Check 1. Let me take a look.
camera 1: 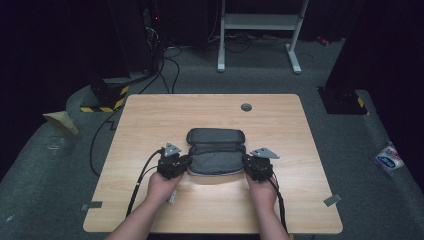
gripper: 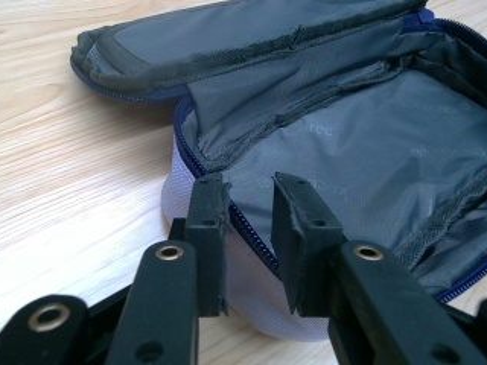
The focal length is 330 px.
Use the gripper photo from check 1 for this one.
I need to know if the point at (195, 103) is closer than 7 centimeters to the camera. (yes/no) No.
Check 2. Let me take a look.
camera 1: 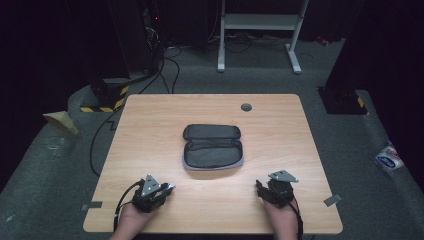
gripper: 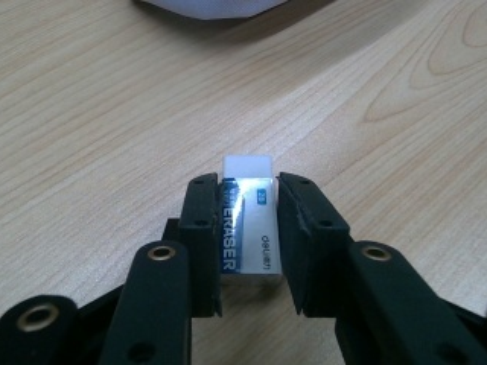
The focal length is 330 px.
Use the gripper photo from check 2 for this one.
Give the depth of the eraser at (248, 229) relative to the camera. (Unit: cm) 9.3 centimeters, roughly.
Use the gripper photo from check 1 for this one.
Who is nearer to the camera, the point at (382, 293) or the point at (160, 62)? The closer one is the point at (382, 293).
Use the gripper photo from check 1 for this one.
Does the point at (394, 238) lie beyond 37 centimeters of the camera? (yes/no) No.
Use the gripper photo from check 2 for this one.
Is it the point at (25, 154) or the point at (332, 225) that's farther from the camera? It's the point at (25, 154).
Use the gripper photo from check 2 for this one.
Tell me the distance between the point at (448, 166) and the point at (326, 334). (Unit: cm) That's roughly 8.1 centimeters.
